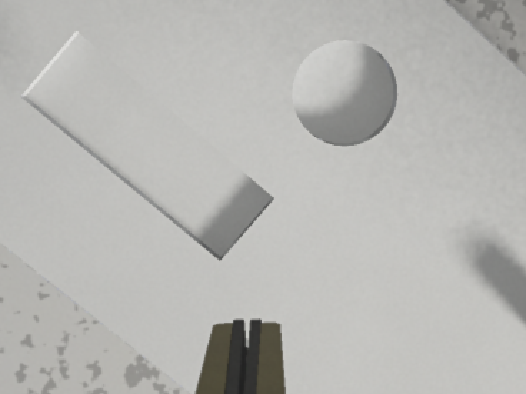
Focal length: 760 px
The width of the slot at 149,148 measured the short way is 1.6 centimeters.
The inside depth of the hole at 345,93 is 0.5 centimeters.
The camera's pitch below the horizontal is 80 degrees.
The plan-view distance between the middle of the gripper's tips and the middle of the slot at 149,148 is 3.2 centimeters.
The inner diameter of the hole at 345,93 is 2.1 centimeters.
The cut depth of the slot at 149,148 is 0.3 centimeters.
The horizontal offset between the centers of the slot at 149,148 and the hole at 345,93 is 3.9 centimeters.
